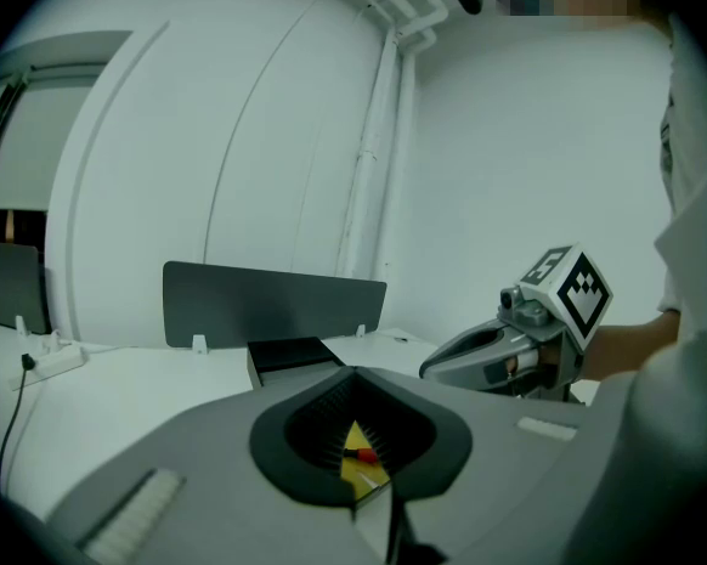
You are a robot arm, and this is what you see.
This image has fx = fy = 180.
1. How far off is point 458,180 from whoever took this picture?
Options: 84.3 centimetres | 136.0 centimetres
84.3 centimetres
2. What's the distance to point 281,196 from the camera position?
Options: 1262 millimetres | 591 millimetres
591 millimetres
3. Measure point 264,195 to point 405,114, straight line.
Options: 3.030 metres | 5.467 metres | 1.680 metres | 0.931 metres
0.931 metres
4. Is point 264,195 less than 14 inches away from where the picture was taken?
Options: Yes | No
No
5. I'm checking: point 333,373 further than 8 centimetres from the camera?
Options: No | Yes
Yes
